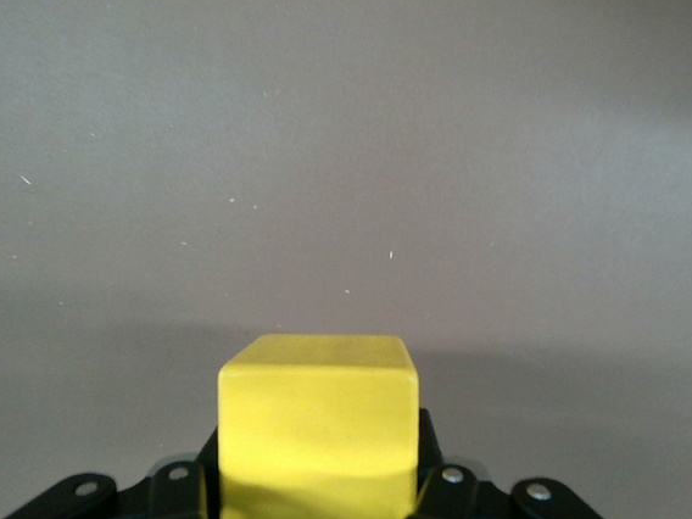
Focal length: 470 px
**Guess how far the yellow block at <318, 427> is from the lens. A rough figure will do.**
11 centimeters

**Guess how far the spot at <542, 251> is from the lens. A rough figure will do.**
26 centimeters

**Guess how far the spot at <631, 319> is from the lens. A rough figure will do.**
26 centimeters

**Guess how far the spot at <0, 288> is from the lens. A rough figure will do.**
26 centimeters

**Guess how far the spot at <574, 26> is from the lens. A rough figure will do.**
25 centimeters

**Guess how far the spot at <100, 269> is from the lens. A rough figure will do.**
26 centimeters

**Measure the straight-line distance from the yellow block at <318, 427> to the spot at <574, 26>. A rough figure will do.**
25 centimeters

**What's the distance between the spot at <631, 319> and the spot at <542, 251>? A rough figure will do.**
6 centimeters

